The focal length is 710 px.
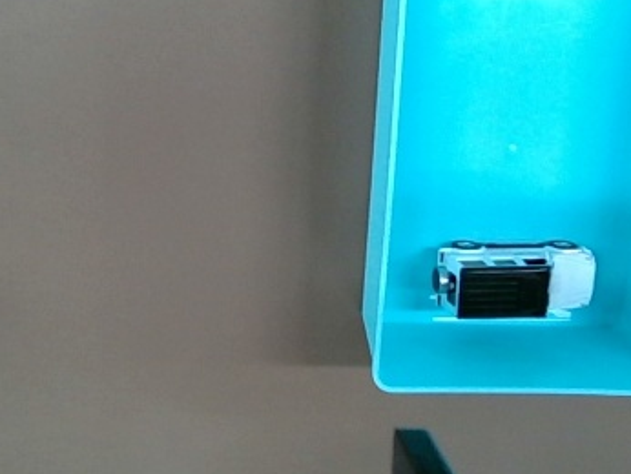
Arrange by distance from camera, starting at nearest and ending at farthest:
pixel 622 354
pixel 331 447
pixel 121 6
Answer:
pixel 121 6, pixel 622 354, pixel 331 447

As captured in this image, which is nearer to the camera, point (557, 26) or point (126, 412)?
point (557, 26)

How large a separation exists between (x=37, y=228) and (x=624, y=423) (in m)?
0.534

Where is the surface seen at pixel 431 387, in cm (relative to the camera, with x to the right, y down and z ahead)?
(8.0, 10.6, 52.2)

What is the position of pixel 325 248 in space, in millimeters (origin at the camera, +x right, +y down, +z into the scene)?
(7, 9, 587)

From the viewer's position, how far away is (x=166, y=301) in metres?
0.584

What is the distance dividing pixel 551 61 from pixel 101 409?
0.469 meters

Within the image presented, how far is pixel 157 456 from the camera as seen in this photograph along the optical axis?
0.624m

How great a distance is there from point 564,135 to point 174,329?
354 millimetres

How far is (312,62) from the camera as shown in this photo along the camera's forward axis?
21.37 inches

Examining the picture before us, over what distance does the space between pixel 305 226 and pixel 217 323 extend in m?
0.111

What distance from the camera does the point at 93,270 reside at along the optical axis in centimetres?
56.9

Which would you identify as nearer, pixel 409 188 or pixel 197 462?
pixel 409 188

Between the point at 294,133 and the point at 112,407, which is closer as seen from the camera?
the point at 294,133

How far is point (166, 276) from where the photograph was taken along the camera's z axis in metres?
0.578

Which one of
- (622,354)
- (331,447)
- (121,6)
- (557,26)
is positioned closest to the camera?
(121,6)

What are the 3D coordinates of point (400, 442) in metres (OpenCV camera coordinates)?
(0.016, 0.041, 0.146)

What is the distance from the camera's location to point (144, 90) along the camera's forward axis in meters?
0.533

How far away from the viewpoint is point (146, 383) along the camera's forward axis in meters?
0.603

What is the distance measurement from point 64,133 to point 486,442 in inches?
17.67

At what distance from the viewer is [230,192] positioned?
0.564 m

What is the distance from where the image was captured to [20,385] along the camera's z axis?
0.591 meters

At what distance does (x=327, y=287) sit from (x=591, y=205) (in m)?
0.226
